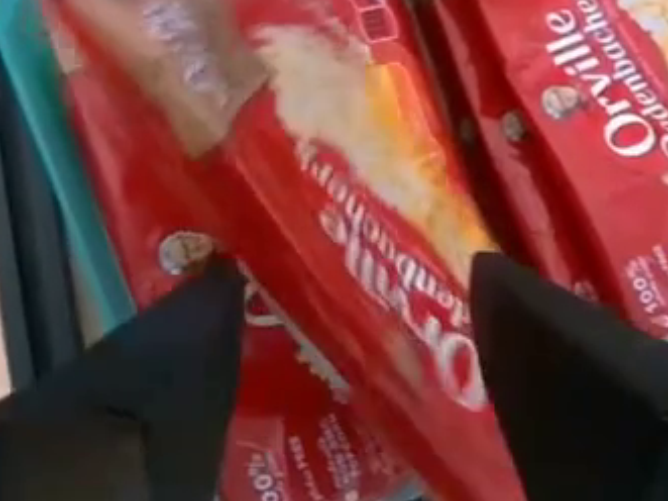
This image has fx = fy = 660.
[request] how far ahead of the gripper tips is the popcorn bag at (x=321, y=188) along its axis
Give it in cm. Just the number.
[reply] 5.3
